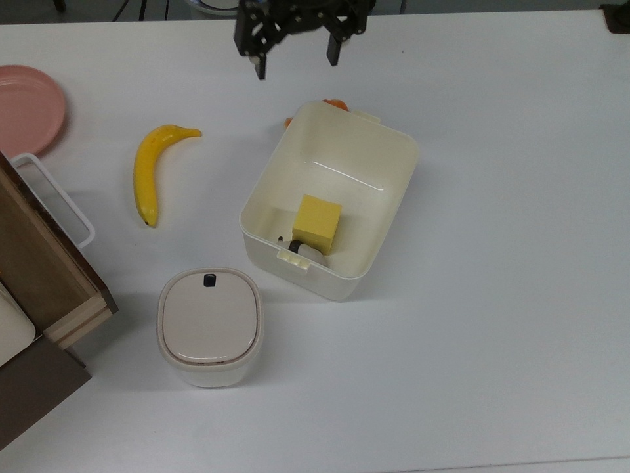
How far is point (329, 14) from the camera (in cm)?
64.4
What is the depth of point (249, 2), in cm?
61.2
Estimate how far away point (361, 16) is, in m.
0.660
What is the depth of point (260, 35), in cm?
66.2
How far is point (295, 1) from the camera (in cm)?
58.9
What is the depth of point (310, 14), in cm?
63.4
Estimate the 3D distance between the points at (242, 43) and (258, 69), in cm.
5.2
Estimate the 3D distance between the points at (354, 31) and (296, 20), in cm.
8.7
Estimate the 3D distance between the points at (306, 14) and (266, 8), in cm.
4.6
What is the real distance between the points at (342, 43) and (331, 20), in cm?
5.4
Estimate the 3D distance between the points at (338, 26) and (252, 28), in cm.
10.1
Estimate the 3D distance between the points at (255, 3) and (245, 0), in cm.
1.1
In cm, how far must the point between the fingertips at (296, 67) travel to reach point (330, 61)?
4.3
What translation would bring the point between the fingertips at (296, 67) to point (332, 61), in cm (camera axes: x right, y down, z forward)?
4.4, -0.7, -0.1
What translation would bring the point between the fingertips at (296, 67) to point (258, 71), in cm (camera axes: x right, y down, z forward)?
-4.5, 1.2, -2.2
